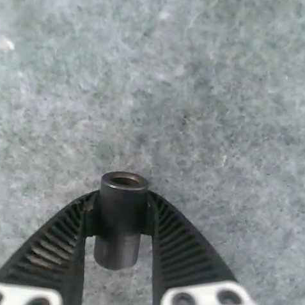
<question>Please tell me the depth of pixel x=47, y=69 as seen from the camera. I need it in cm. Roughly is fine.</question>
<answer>The camera is separated from pixel x=47, y=69 by 11 centimeters.</answer>
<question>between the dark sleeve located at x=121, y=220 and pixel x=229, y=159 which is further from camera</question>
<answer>Checking the dark sleeve located at x=121, y=220 against pixel x=229, y=159, the farther from the camera turns out to be pixel x=229, y=159.</answer>
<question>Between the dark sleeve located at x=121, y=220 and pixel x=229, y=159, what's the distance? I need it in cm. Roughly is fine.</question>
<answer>Going straight from the dark sleeve located at x=121, y=220 to pixel x=229, y=159 covers 5 centimeters.</answer>
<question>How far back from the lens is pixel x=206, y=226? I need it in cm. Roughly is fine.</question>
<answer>The distance from the camera to pixel x=206, y=226 is 13 centimeters.</answer>
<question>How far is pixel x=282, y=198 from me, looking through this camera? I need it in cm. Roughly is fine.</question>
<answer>Pixel x=282, y=198 appears at a camera distance of 13 centimeters.</answer>
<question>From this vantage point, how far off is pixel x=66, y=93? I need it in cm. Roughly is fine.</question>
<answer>In this image, the depth of pixel x=66, y=93 is roughly 11 centimeters.</answer>
